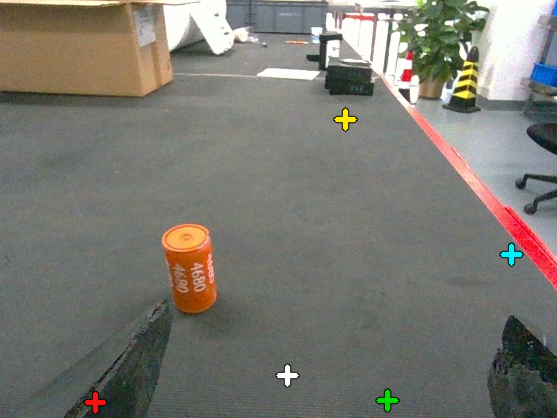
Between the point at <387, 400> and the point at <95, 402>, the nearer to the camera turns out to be the point at <95, 402>.
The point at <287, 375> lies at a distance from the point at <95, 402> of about 302 millimeters.
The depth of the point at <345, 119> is 1036 millimeters.
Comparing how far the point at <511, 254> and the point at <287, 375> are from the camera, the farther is the point at <511, 254>.
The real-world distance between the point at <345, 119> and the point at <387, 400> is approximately 813 millimeters.
